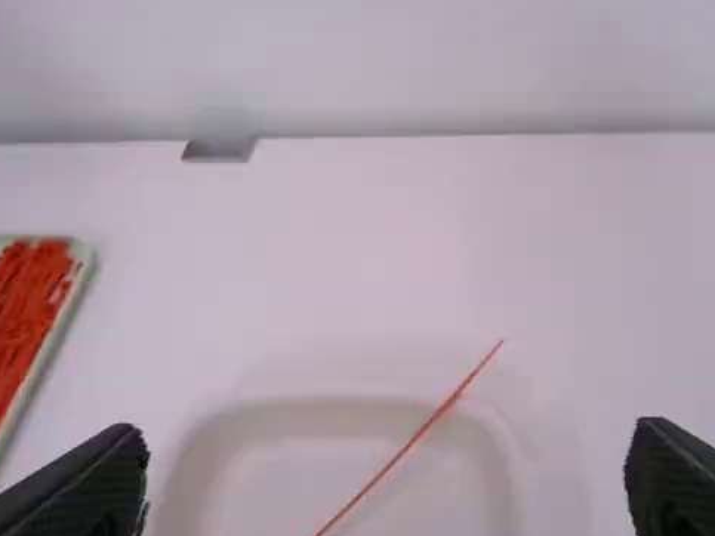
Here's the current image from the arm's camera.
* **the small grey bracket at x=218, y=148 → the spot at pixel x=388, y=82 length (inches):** 6.7
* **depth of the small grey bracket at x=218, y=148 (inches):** 21.3
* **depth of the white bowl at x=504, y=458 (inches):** 11.8
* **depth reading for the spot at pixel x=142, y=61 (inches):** 20.1
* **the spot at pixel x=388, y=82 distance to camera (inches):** 19.6
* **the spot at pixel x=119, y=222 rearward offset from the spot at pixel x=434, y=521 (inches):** 6.9
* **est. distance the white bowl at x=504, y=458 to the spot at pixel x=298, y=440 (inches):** 4.8
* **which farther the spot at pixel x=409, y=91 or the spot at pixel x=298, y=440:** spot at pixel x=409, y=91
